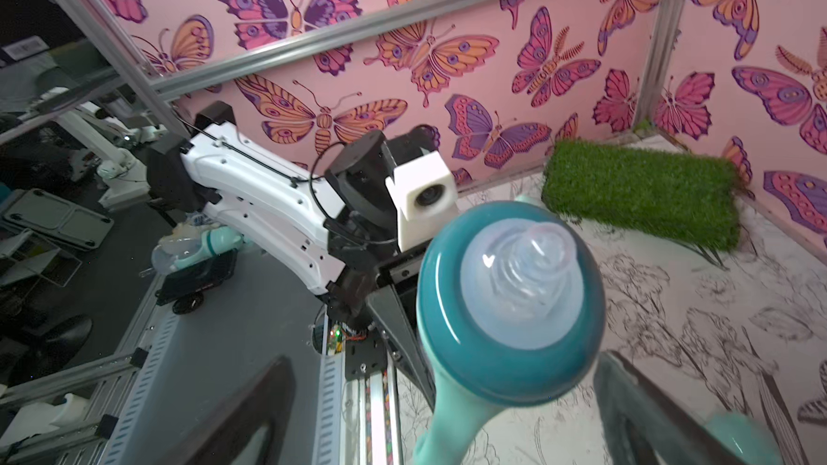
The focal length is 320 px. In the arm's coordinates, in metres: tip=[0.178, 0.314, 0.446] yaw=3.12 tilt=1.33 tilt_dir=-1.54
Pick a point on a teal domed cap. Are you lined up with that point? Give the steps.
Teal domed cap: pixel (511, 376)
Where the gripper would land if it went straight down: (445, 373)
Offset right in the picture ≈ 0.020 m
Offset up in the picture ≈ -0.002 m
Picture right, in the arm's axes = (cos(yaw), sin(yaw)) = (cos(3.12), sin(3.12)) = (-1.000, 0.022)
Picture up, in the arm's axes = (-sin(yaw), cos(yaw)) = (-0.022, -1.000)
Move = offset right × picture right + offset up × picture up = 0.020 × (-1.000, 0.022) + (-0.002) × (-0.022, -1.000) = (-0.020, 0.002) m
Target = tip + move = (0.178, 0.314) + (-0.020, 0.002) = (0.158, 0.316) m
Distance to move = √((-0.020)² + 0.002²) = 0.02010 m
Lined up (within 0.02 m)? 0.02010 ≥ 0.02, so no
